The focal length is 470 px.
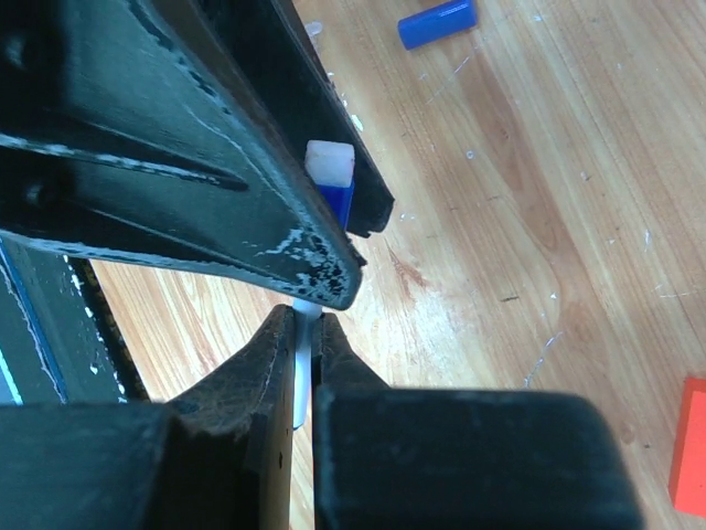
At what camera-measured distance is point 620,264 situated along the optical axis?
0.192 meters

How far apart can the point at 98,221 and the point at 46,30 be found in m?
0.040

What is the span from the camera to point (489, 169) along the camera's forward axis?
0.204 m

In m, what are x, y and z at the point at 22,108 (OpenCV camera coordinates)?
(-0.064, -0.030, 0.087)

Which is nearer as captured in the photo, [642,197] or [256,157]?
[256,157]

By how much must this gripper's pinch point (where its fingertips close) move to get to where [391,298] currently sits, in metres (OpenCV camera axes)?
(0.033, -0.001, 0.083)

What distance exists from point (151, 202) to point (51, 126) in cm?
2.4

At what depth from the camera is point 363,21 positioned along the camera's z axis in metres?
0.212

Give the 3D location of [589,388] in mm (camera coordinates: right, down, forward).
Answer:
(99, 52, 204)

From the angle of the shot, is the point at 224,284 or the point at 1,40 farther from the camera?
the point at 224,284

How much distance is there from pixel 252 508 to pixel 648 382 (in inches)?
7.45

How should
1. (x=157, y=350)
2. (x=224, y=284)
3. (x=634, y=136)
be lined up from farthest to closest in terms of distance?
(x=157, y=350), (x=224, y=284), (x=634, y=136)

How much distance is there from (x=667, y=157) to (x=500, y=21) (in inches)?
3.23

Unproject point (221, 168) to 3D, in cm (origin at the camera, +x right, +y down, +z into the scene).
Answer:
(-2.7, -2.0, 9.7)

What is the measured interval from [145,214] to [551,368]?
177 millimetres

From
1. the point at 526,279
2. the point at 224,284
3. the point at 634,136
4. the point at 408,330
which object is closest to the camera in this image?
the point at 634,136

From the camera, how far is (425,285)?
224 millimetres

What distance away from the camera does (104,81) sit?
0.294 ft

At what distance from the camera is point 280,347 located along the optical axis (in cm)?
10.8

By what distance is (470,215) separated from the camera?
210mm

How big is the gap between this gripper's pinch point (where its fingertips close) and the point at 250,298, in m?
0.123

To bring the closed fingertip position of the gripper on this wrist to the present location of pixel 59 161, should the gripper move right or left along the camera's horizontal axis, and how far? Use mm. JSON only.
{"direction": "left", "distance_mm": 50}

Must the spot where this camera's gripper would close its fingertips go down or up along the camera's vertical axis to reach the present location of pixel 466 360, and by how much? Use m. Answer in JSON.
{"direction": "down", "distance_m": 0.027}

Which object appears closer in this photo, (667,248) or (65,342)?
(667,248)

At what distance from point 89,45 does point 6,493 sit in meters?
0.085

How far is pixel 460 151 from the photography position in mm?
207

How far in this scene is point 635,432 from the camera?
0.201m
